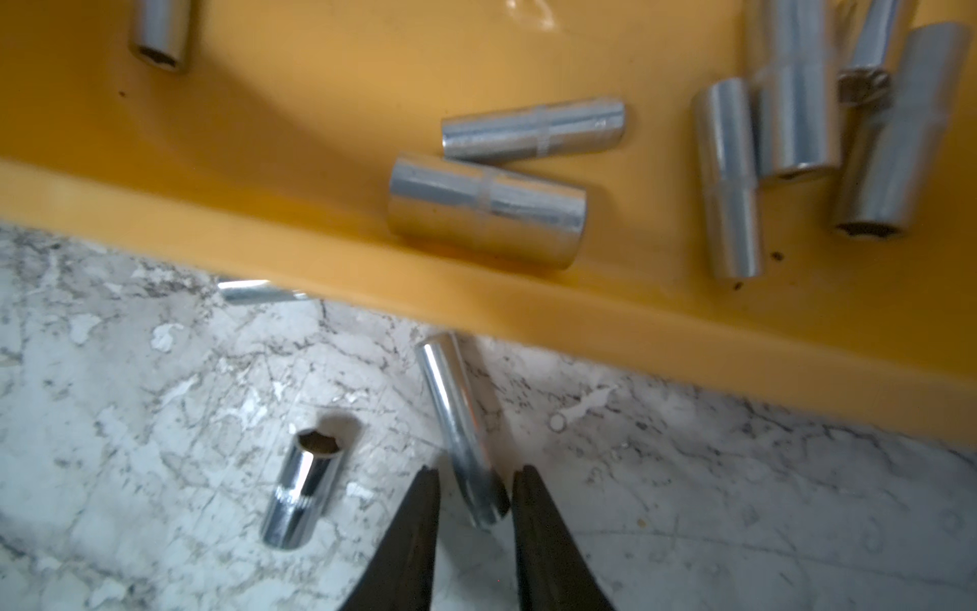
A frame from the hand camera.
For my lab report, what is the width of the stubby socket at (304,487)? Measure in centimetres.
1.4

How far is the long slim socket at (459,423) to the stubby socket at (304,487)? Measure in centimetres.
4.4

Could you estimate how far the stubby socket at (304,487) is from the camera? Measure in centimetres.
9.1

